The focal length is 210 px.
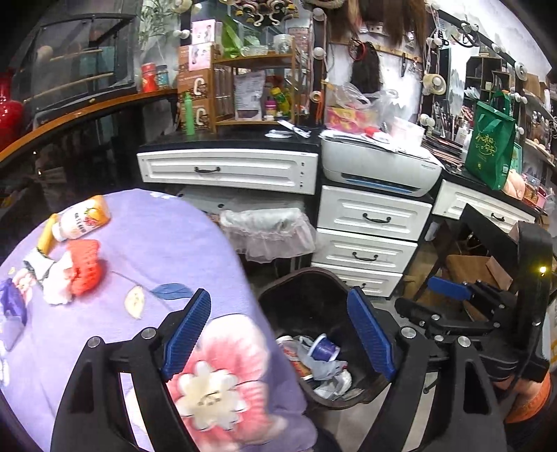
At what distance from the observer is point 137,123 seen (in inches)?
41.48

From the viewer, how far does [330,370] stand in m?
0.434

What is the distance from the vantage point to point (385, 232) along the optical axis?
0.749 meters

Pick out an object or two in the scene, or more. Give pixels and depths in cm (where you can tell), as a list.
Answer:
- white printer (379,167): 57.8 cm
- white scrap (56,287)
- lace-trimmed basket (268,229)
- orange-and-white bottle (82,217)
- purple floral cloth (139,250): 27.0 cm
- red foam net (85,266)

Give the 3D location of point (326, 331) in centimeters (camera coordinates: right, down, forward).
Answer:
(13.2, 27.6, 54.7)

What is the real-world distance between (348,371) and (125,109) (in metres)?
1.746

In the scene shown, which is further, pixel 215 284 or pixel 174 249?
pixel 174 249

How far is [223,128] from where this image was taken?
2.861 feet

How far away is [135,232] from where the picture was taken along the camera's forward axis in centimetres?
30.5

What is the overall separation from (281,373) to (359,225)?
25.98 inches

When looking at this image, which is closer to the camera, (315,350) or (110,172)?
(315,350)

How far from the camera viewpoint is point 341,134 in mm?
585

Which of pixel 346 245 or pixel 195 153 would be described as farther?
pixel 346 245

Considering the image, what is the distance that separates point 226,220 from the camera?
0.833 metres

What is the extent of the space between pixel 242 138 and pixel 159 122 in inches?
33.50

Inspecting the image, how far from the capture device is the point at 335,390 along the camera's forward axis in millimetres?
434

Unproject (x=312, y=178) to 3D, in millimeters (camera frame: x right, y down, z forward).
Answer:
(109, -181, 684)

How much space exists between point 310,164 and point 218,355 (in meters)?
0.612
